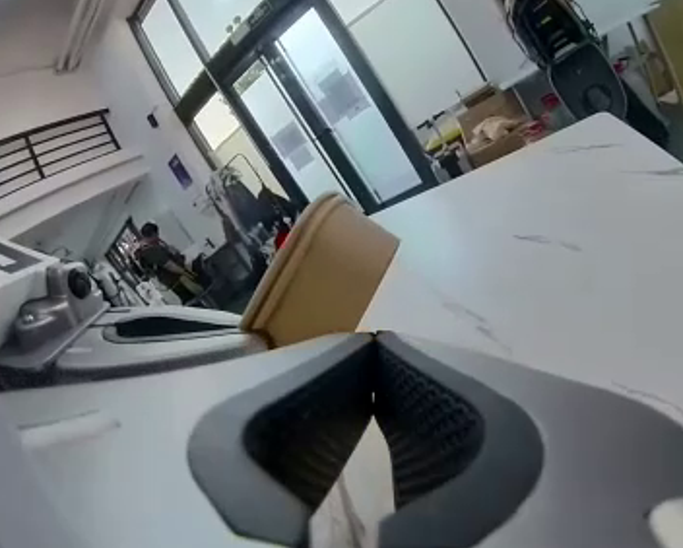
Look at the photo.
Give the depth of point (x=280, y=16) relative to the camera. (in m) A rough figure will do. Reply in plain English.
It's roughly 2.4m from the lens.
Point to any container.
(x=328, y=269)
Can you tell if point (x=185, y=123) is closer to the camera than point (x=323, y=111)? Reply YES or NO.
NO.
